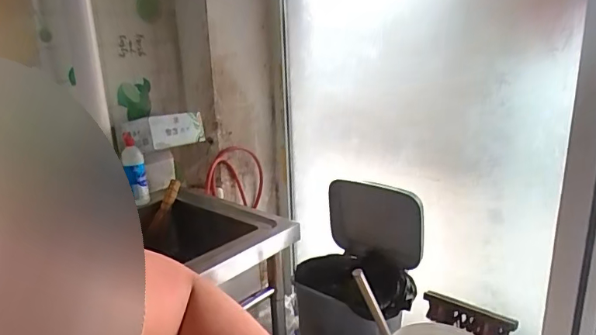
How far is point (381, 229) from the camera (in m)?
1.601
